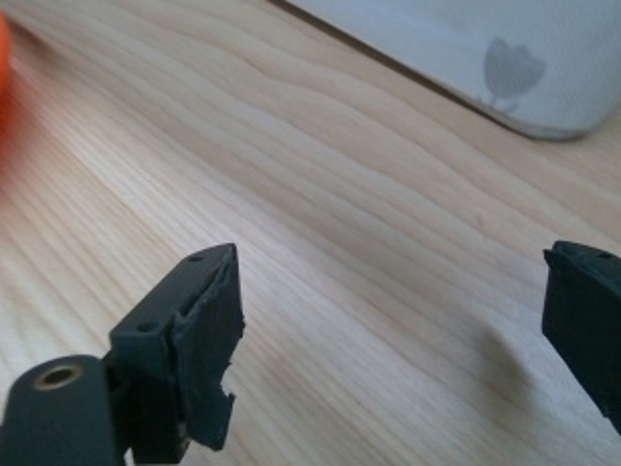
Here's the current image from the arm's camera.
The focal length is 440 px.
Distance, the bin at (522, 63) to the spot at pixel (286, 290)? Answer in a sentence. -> The bin at (522, 63) and the spot at pixel (286, 290) sit about 9.5 cm from each other.
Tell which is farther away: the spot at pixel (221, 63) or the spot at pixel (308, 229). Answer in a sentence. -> Of the spot at pixel (221, 63) and the spot at pixel (308, 229), the one with the larger depth is the spot at pixel (221, 63).
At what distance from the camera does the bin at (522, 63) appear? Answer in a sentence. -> The estimated depth of the bin at (522, 63) from the camera is 12.4 cm.
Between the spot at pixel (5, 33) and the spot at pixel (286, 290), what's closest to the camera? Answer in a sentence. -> For the spot at pixel (5, 33) versus the spot at pixel (286, 290), closer to the camera is the spot at pixel (286, 290).
